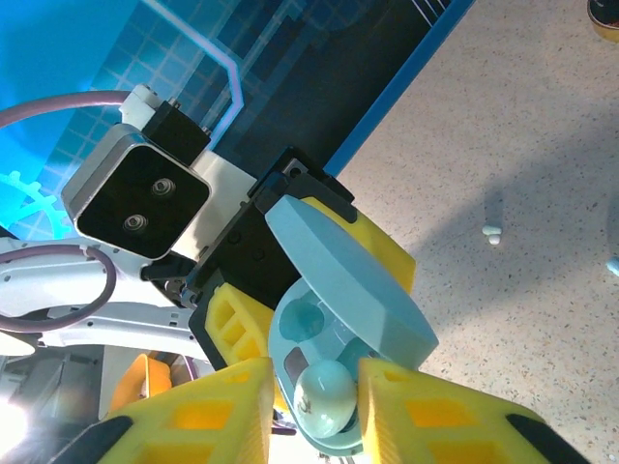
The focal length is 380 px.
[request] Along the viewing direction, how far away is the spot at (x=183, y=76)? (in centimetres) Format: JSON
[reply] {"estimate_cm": 60.8}
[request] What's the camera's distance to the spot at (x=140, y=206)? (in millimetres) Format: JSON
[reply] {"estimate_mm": 146}
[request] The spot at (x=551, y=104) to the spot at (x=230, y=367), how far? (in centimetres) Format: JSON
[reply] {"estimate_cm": 51.6}
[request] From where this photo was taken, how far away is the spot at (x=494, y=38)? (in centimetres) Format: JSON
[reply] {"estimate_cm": 56.9}
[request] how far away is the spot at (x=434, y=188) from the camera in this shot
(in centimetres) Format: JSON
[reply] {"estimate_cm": 53.0}
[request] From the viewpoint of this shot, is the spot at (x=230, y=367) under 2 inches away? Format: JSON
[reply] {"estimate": false}
